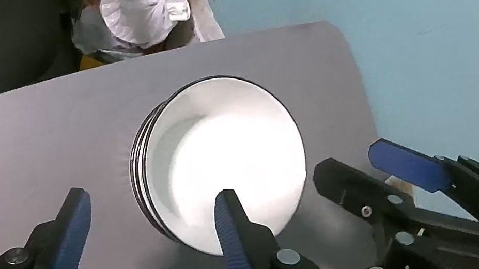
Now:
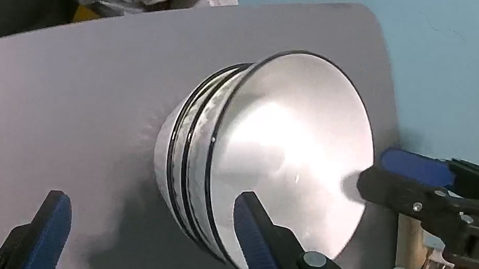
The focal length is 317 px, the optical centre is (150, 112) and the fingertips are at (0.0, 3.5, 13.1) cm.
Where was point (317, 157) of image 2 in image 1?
[276, 163]
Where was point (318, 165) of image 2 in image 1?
[281, 170]
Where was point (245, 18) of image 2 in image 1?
[220, 49]
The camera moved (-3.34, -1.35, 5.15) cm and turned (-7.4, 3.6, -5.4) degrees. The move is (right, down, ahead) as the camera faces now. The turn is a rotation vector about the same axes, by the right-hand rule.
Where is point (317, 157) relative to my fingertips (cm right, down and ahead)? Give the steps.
In image 1: (276, 163)
Lens distortion: too large to triangulate
Estimated depth ≈ 16.6 cm
Right of the camera ≈ 9.8 cm
Down from the camera ≈ 2.7 cm
From the fingertips = (right, down, depth) − fingertips = (9.8, 2.7, 16.6) − (0.0, 3.5, 13.1) = (9.8, -0.8, 3.5) cm
Is that point where the fingertips would close? no
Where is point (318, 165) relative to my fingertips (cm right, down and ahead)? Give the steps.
In image 1: (281, 170)
Lens distortion: too large to triangulate
Estimated depth ≈ 16.5 cm
Right of the camera ≈ 9.8 cm
Down from the camera ≈ 3.2 cm
From the fingertips = (right, down, depth) − fingertips = (9.8, 3.2, 16.5) − (0.0, 3.5, 13.1) = (9.8, -0.3, 3.4) cm
Is that point where the fingertips would close? no
